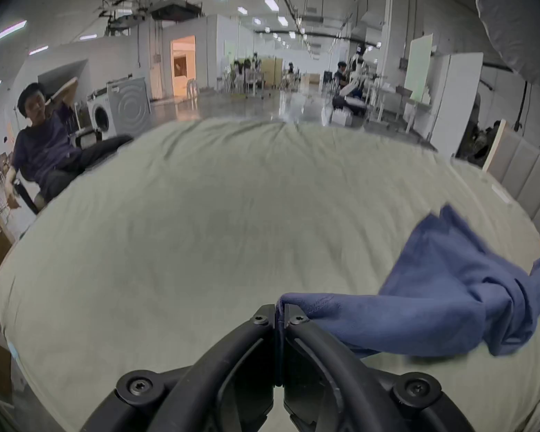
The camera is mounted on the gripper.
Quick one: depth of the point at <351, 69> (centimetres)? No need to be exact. 292 centimetres
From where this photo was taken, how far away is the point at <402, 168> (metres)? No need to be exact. 0.53 metres
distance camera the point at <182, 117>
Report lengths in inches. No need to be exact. 131 inches
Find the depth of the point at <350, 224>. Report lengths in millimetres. 322 millimetres
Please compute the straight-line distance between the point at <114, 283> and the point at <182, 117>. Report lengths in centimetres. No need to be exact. 402 centimetres
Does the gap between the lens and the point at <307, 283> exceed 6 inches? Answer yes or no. yes
